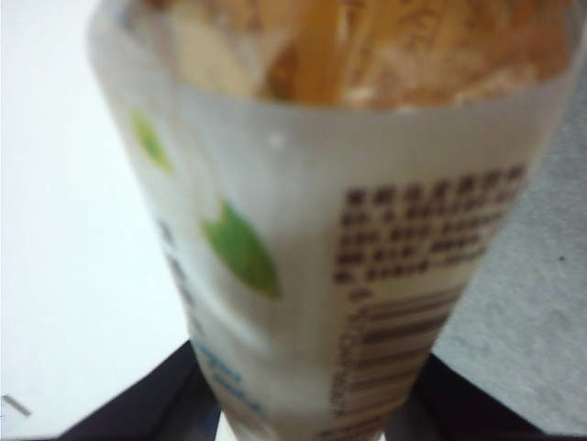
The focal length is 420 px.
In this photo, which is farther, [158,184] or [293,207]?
[158,184]

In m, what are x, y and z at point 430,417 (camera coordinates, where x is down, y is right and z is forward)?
(0.034, 0.023, 0.074)

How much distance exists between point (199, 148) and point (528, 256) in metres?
0.252

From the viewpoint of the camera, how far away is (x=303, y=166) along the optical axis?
94 mm

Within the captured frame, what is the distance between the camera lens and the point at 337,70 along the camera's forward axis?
0.518ft

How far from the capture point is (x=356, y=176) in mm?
91

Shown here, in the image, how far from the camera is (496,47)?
165 millimetres

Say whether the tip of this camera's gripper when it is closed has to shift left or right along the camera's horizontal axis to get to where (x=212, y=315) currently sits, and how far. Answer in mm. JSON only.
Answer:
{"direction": "left", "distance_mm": 17}

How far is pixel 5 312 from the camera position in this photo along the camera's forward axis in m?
0.720

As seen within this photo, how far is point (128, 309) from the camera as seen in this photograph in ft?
2.011

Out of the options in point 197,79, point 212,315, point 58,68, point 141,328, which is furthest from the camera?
point 141,328

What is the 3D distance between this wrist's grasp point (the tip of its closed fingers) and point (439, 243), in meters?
0.049

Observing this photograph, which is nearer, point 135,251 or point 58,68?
point 58,68

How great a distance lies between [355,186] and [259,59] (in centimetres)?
8.9

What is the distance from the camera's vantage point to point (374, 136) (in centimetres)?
10.8

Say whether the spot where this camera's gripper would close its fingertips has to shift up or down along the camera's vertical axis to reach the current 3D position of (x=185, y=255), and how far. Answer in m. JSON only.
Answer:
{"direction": "up", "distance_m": 0.022}

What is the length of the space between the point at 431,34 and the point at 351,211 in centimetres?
11.3

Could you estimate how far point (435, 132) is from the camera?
14.0cm

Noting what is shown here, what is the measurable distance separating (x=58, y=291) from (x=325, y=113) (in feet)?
2.184

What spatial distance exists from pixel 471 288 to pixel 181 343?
1.393 ft

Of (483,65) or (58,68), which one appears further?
(58,68)

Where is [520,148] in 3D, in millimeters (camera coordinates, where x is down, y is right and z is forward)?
(-30, 91, 174)

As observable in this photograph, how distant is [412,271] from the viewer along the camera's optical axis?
0.099 m

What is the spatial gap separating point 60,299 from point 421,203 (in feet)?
2.268

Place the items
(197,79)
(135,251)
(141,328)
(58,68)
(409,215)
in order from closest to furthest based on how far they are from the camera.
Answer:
(409,215)
(197,79)
(58,68)
(135,251)
(141,328)

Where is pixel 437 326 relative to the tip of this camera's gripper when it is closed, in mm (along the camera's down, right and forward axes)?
(23, 67, 85)

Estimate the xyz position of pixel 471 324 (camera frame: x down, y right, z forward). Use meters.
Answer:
(0.094, 0.155, 0.380)
